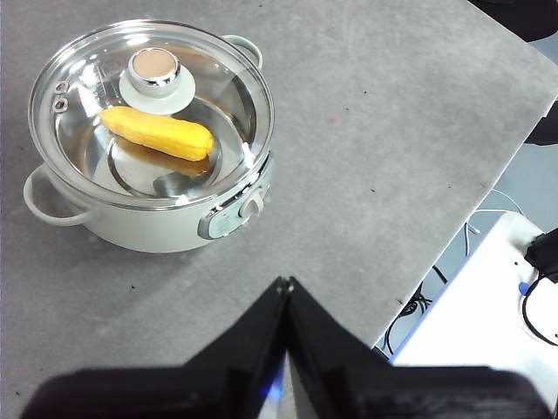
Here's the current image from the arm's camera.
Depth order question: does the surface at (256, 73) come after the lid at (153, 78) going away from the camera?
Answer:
yes
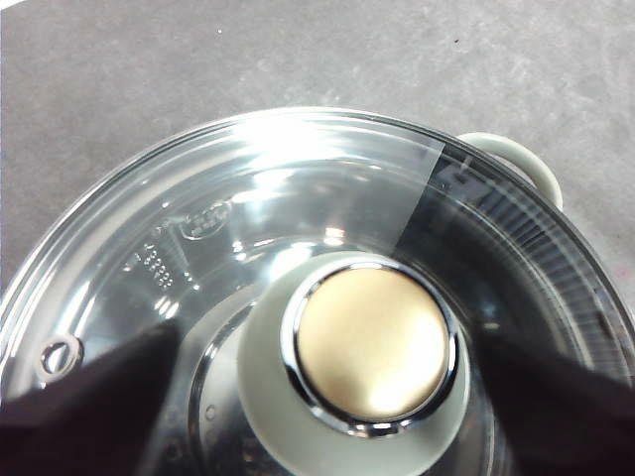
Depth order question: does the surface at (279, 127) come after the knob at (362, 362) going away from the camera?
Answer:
yes
